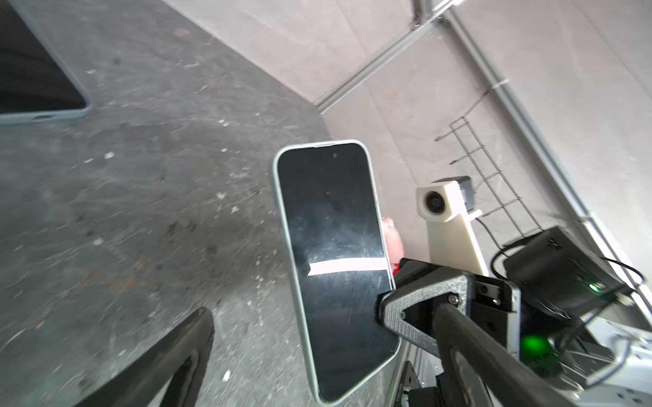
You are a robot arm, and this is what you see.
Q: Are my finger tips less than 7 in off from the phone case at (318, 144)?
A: yes
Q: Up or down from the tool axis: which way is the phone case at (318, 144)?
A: up
